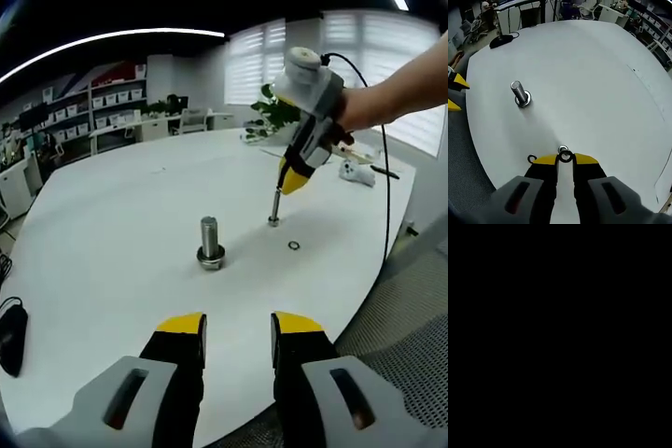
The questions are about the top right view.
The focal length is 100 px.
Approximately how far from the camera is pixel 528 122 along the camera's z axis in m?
0.198

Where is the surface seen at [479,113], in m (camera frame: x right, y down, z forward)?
(-0.210, 0.003, 0.194)

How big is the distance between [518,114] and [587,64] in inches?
9.35

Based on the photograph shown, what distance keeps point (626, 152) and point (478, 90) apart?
443 mm

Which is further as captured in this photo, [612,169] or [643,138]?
[643,138]

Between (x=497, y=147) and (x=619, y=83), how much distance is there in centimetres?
37.0

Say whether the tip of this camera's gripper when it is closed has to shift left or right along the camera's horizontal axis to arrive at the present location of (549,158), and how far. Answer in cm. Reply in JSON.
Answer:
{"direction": "left", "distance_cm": 2.2}

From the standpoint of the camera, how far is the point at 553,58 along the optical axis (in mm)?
265

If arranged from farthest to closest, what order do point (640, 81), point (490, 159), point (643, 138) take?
point (640, 81), point (643, 138), point (490, 159)

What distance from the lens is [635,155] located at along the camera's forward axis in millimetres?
187

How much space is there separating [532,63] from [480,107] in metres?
0.190

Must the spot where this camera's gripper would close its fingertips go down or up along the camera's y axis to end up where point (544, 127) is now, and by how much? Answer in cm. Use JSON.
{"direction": "up", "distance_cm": 2.3}

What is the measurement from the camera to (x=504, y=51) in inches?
10.73

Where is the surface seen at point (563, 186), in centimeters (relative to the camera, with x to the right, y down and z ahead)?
(0.7, 15.3, 15.9)

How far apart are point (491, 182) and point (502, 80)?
0.873 feet

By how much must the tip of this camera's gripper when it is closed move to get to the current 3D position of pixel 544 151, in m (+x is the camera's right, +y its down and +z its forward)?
(-0.042, 0.024, 0.054)

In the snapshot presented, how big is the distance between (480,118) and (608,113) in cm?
32.0

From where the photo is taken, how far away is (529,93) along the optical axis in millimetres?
203

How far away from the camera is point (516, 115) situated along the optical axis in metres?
0.201

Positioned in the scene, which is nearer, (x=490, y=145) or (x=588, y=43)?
(x=490, y=145)

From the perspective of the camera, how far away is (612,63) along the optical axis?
0.284 meters

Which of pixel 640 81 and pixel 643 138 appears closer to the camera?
pixel 643 138

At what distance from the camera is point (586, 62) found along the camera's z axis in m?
0.269

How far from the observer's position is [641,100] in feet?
0.805

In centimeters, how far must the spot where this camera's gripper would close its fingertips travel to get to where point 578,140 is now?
7.1

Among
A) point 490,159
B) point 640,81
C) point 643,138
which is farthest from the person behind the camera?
point 640,81

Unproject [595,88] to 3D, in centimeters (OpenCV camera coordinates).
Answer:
(9.3, -6.2, 23.9)
